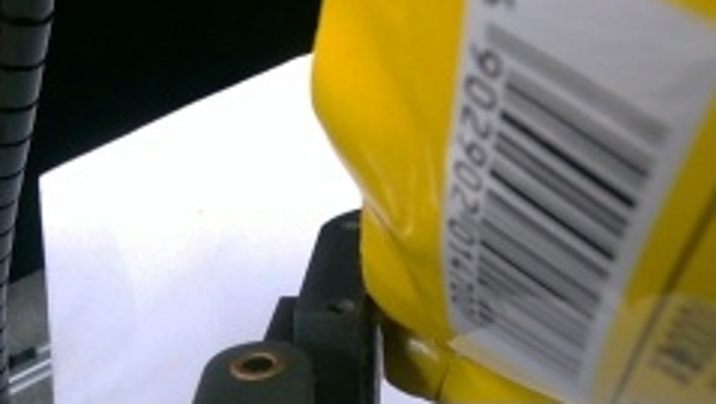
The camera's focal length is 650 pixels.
distance from camera to pixel (61, 216)? 40 cm.
Distance from pixel (148, 243) to pixel (699, 73)? 34 cm.
Camera-to-pixel (226, 181) range? 38 cm.
If I drew a straight line from pixel (226, 181) to pixel (642, 13), how long would it be? 35 cm.
Distance of pixel (474, 190) from the lens? 6 cm.
